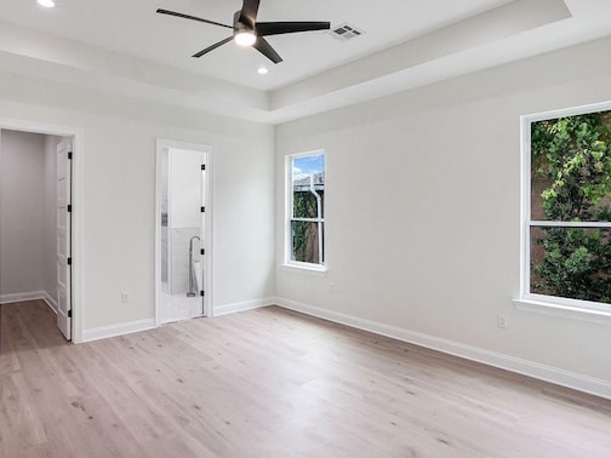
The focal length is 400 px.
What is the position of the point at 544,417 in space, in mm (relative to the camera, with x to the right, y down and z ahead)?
(1665, 1314, 2927)

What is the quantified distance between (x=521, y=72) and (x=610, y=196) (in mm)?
1272

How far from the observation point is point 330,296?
534cm

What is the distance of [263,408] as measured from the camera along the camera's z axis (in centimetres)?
295

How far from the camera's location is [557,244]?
3566 millimetres

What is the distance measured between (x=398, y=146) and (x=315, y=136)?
133 cm

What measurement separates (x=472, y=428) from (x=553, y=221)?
1913 millimetres

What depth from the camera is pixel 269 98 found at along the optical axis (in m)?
5.25

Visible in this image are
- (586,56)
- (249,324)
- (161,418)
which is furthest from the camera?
(249,324)

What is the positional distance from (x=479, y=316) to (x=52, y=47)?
4691mm

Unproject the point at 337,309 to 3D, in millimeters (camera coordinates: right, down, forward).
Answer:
(407, 1043, 5246)

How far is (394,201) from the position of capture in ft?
15.0

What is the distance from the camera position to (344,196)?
16.8 feet

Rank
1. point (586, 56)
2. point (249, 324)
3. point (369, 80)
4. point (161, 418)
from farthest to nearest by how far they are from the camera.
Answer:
point (249, 324) → point (369, 80) → point (586, 56) → point (161, 418)

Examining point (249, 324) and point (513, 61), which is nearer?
point (513, 61)

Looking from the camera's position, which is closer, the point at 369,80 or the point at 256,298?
the point at 369,80

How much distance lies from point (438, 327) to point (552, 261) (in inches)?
49.0

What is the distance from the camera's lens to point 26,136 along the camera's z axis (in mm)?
6117

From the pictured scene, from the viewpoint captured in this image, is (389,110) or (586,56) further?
(389,110)

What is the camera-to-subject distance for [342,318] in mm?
5174

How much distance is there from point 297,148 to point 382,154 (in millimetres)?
1476

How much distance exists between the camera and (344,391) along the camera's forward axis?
128 inches

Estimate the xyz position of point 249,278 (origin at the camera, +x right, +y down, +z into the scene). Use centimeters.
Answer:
(-84, 72, 584)
